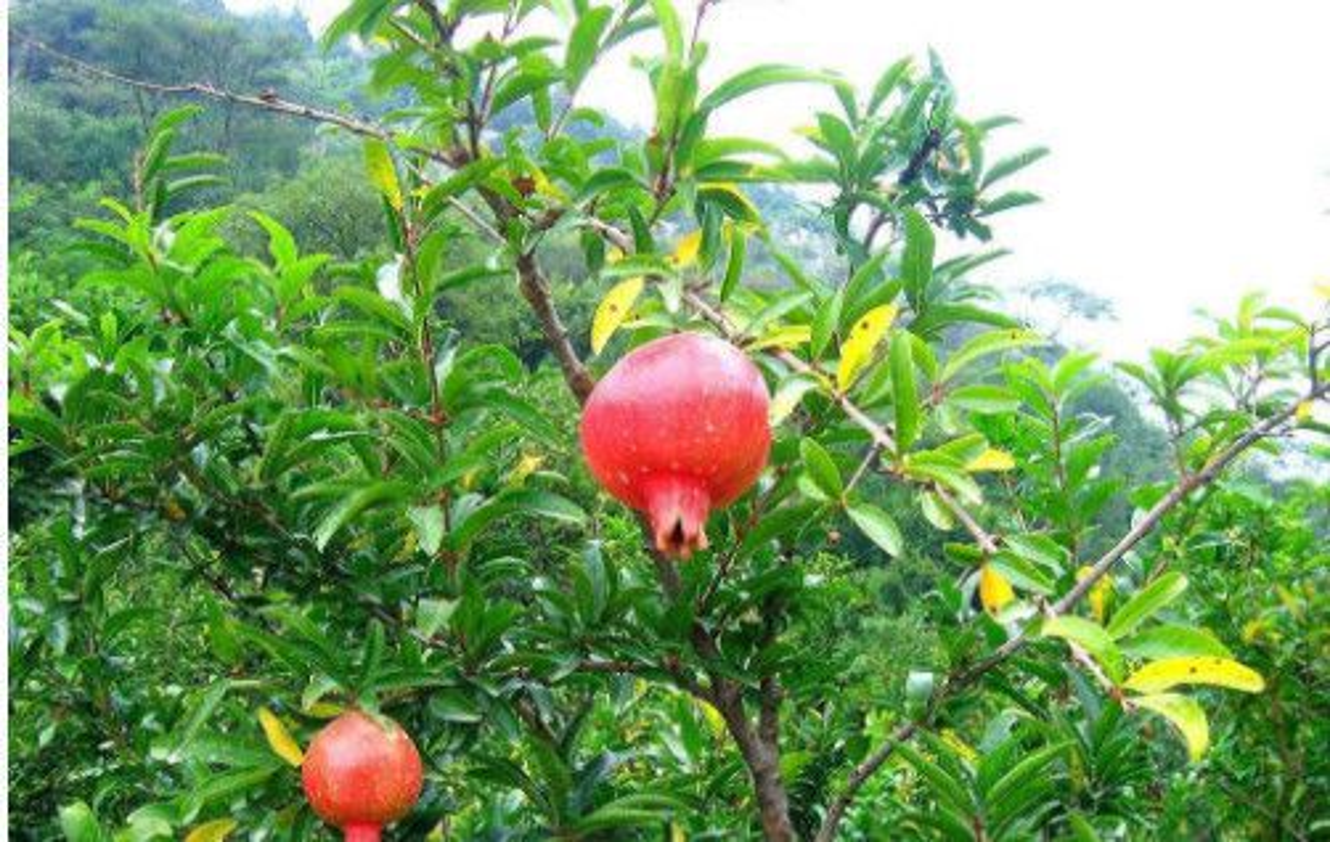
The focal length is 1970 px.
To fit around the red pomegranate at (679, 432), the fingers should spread nine centimetres.
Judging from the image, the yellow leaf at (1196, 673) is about six centimetres long.
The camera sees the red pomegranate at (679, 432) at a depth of eighty-nine centimetres.
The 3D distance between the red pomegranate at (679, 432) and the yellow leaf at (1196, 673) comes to twenty-six centimetres.
